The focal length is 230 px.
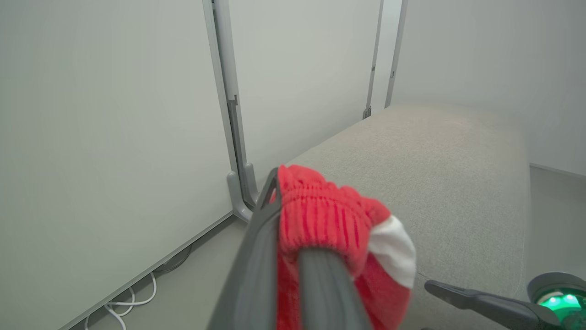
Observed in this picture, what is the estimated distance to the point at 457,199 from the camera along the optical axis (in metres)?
0.443

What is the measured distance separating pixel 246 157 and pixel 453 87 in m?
1.169

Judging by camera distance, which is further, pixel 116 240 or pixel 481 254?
pixel 116 240

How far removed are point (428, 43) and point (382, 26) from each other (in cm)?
26.8

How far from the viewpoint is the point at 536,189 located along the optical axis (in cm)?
101.7

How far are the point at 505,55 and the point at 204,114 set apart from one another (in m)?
1.351

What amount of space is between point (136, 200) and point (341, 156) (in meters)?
0.554

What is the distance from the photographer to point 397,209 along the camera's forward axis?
1.398ft

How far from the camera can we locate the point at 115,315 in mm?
593

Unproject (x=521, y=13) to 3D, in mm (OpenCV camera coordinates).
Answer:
(992, -629, 900)

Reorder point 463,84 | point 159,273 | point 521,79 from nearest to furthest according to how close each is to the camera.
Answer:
point 159,273
point 521,79
point 463,84

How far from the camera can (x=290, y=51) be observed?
32.50 inches

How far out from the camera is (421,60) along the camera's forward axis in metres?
1.228

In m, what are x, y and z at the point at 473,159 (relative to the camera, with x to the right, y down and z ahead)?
(0.471, 0.004, 0.571)

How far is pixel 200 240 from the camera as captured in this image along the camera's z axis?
2.714ft

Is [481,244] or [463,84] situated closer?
[481,244]

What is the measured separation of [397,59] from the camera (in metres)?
1.307

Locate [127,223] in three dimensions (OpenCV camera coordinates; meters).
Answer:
(-0.427, 0.170, 0.565)

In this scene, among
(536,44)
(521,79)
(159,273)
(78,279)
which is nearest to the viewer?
(78,279)

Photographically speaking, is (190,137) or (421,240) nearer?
(421,240)

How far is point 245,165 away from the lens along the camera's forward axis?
83.5 centimetres

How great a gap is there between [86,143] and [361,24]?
123.6 centimetres

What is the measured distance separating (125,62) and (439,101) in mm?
1444
